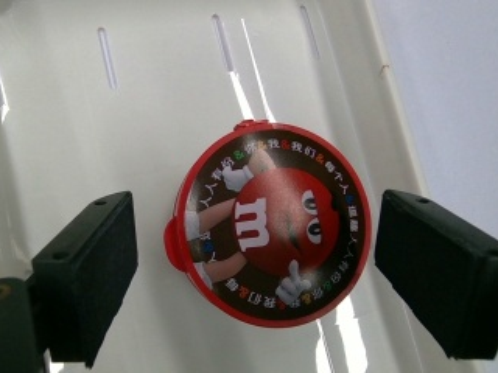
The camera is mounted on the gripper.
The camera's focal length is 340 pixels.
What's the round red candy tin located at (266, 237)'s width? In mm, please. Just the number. 64
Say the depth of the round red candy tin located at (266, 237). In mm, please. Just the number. 103
